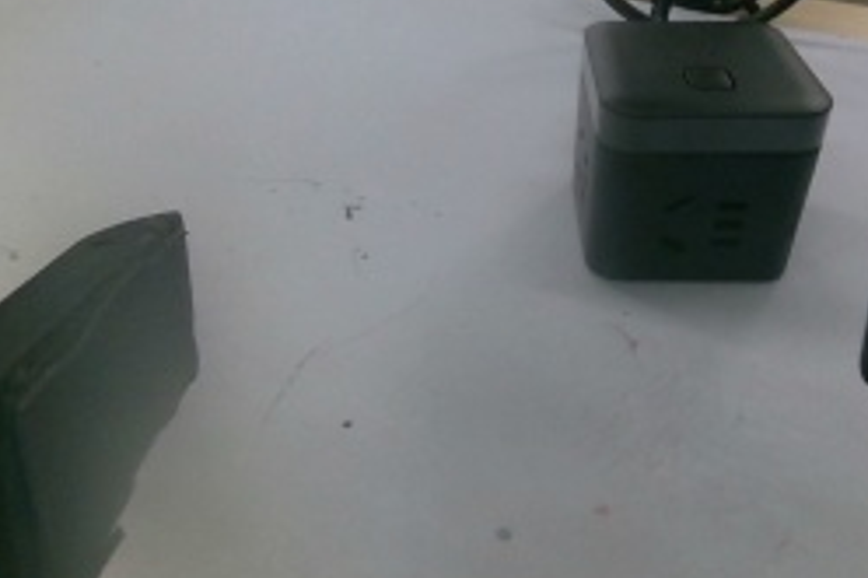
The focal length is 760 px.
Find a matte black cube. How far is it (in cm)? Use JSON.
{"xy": [701, 99], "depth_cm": 19.2}
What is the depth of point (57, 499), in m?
0.066
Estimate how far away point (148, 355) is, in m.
0.081
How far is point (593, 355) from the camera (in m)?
0.197
